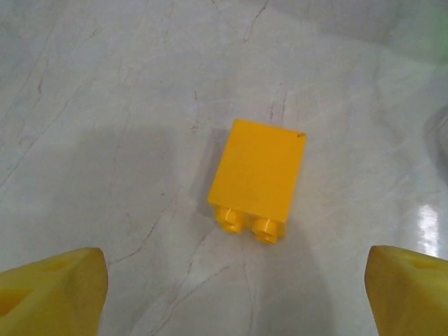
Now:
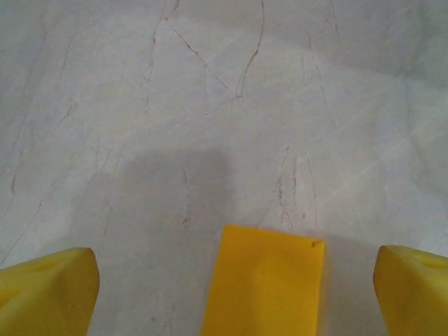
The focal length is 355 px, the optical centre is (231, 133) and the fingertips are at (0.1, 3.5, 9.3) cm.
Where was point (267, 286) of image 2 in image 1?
[262, 160]
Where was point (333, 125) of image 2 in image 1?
[318, 71]
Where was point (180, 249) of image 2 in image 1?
[188, 147]
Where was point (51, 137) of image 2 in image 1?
[77, 52]
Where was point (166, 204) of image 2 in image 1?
[178, 114]
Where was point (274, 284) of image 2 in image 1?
[267, 159]
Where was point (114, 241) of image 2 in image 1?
[132, 138]
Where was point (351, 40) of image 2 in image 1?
[341, 11]
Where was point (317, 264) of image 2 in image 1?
[300, 148]
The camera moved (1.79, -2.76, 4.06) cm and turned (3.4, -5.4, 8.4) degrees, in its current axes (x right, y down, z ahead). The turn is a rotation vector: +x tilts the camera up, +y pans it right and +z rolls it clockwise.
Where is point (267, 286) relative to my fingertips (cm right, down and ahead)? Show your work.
In image 1: (262, 160)
Lens distortion: small
Corrected for the turn = (262, 160) rotated by (-3.4, 5.4, -8.4) degrees = (302, 174)
Disparity in y = 174 − 286 = -112 px
Pixels from centre = 174 − 133 = 41 px
Depth = (focal length × move down − pixels from centre × move ahead) ÷ disparity = (355 × (-2.76) − 41 × 4.06) ÷ (-112) = (-979.8 − 166.46) ÷ (-112) = -1146.26 ÷ (-112) = 10.2 cm
Right of the camera = (x − centre x) × depth ÷ focal length = (267 − 231) × 10.2 ÷ 355 = 1.0 cm
Down from the camera = (y − centre y) × depth ÷ focal length = (286 − 133) × 10.2 ÷ 355 = 4.4 cm
From the fingertips = (right, down, depth) − fingertips = (1.0, 4.4, 10.2) − (0.1, 3.5, 9.3) = (0.9, 0.9, 0.9) cm
Between the fingers? maybe
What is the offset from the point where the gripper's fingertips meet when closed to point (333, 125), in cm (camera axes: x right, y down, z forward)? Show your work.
In image 1: (318, 71)
Lens distortion: small
Corrected for the turn = (318, 71) rotated by (-3.4, 5.4, -8.4) degrees = (345, 76)
Disparity in y = 76 − 125 = -49 px
Pixels from centre = 76 − 133 = -57 px
Depth = (focal length × move down − pixels from centre × move ahead) ÷ disparity = (355 × (-2.76) − (-57) × 4.06) ÷ (-49) = (-979.8 − (-231.42)) ÷ (-49) = -748.38 ÷ (-49) = 15.3 cm
Right of the camera = (x − centre x) × depth ÷ focal length = (333 − 231) × 15.3 ÷ 355 = 4.4 cm
Down from the camera = (y − centre y) × depth ÷ focal length = (125 − 133) × 15.3 ÷ 355 = -0.3 cm
From the fingertips = (right, down, depth) − fingertips = (4.4, -0.3, 15.3) − (0.1, 3.5, 9.3) = (4.3, -3.8, 6.0) cm
Between the fingers? no
